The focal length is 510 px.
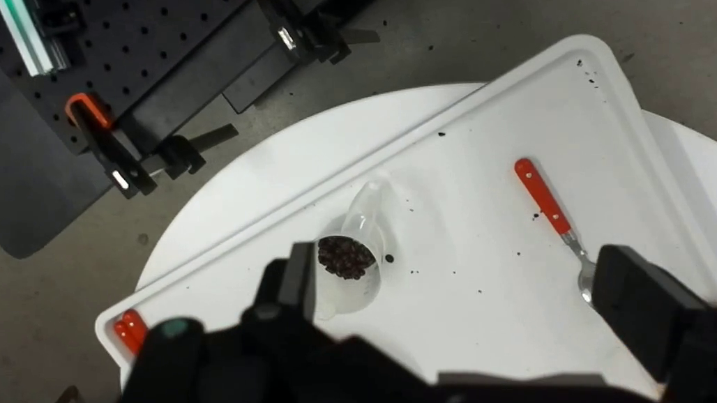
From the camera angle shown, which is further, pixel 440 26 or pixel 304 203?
pixel 440 26

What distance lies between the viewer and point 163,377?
3.60 inches

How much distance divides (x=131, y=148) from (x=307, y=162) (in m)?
0.175

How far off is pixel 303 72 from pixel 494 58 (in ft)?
1.471

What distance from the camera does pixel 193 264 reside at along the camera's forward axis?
59.5 centimetres

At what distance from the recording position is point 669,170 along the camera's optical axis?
48.1cm

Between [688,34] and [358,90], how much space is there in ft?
2.323

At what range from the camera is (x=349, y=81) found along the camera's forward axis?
4.045ft

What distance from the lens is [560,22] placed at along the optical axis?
1.109 meters

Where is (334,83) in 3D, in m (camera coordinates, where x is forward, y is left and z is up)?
(1.242, 0.059, 0.287)

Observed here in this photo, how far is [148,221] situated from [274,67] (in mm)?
602

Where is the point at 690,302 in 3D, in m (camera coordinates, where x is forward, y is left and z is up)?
(0.126, -0.082, -0.025)

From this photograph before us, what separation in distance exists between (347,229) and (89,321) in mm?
1408

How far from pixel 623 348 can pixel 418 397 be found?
0.566 m

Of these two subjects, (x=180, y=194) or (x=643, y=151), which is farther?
(x=180, y=194)

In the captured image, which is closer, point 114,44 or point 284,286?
point 284,286

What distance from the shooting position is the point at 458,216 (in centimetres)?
53.9

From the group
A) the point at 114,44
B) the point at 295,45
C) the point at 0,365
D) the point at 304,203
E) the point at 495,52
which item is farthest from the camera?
the point at 0,365

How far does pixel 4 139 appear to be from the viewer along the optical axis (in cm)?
50.4

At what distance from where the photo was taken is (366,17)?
3.848ft

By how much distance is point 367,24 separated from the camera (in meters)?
1.177

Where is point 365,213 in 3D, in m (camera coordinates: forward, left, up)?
(0.494, -0.006, -0.012)

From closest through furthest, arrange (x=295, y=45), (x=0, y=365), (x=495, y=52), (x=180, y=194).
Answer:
(x=295, y=45) → (x=495, y=52) → (x=180, y=194) → (x=0, y=365)
